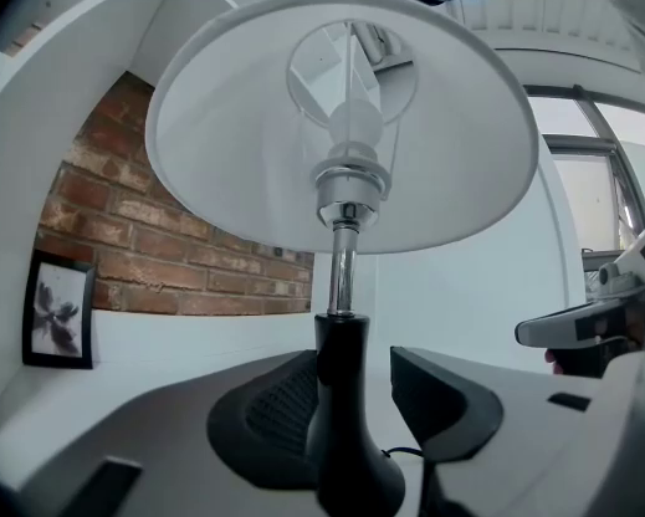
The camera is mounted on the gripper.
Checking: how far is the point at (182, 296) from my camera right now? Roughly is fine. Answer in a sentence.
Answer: The point at (182, 296) appears at a camera distance of 37cm.
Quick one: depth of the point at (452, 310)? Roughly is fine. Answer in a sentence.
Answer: The estimated depth of the point at (452, 310) from the camera is 50cm.
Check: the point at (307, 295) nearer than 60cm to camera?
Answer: No
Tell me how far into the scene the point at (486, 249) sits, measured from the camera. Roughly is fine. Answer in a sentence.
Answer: The point at (486, 249) appears at a camera distance of 47cm.
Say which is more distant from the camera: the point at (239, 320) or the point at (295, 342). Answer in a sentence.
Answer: Of the point at (239, 320) and the point at (295, 342), the more remote from the camera is the point at (295, 342).
